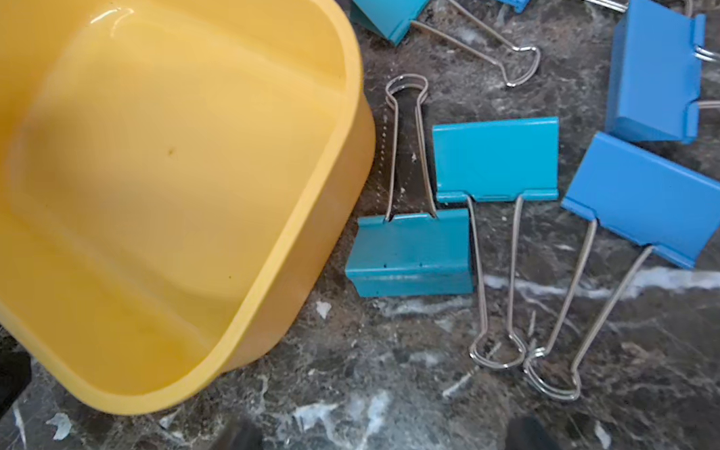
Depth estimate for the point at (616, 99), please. Looks like 17.3 cm.
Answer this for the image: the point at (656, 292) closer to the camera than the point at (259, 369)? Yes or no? Yes
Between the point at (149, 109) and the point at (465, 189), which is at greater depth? The point at (149, 109) is the farther one.
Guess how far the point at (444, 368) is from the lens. Looks like 19.4 cm.
